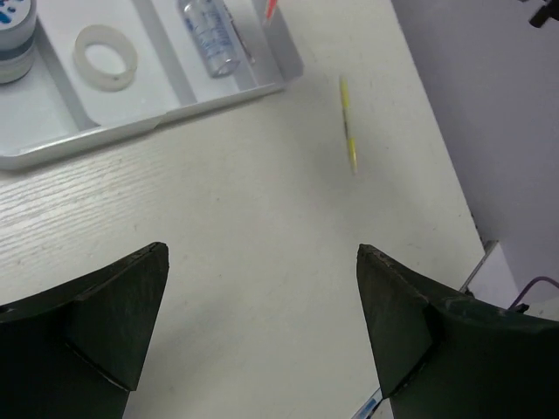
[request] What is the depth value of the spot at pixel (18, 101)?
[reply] 27.0 cm
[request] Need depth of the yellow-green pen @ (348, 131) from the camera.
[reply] 50.8 cm
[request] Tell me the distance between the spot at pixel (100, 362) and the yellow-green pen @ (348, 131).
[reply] 47.4 cm
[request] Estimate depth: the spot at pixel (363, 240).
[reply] 49.3 cm
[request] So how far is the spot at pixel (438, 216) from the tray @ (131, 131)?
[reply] 54.2 cm
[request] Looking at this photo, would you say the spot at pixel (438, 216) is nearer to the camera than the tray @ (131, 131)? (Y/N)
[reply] N
